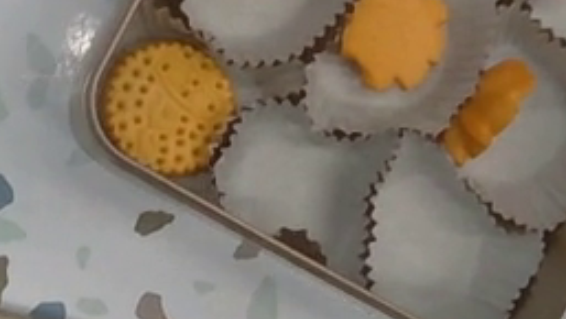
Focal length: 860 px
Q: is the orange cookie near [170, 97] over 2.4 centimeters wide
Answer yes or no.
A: yes
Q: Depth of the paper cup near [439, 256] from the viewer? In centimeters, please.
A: 34.5 centimeters
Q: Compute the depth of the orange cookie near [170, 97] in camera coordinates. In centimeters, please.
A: 30.5 centimeters
